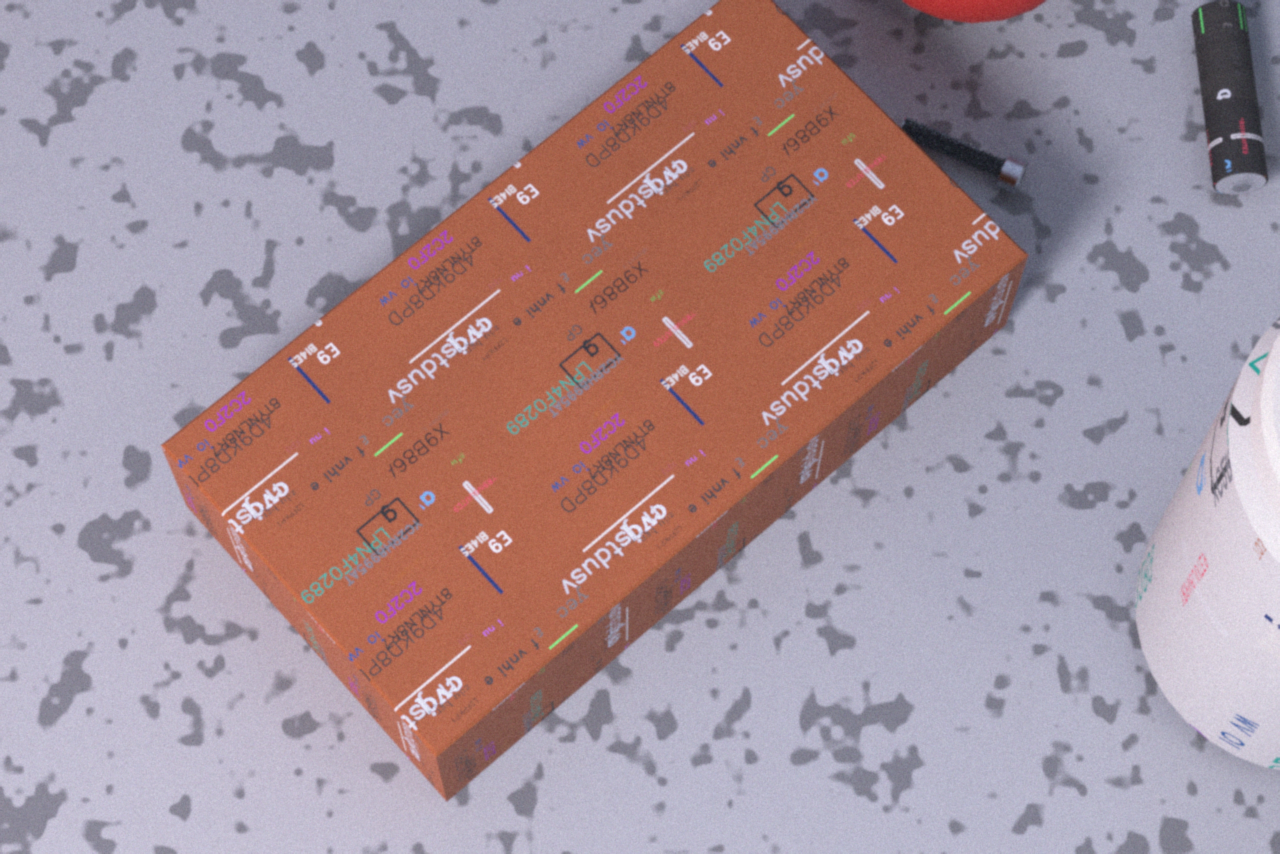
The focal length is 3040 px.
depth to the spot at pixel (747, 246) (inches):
29.0
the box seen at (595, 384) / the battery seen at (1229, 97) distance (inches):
7.5
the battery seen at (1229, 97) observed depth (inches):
31.0
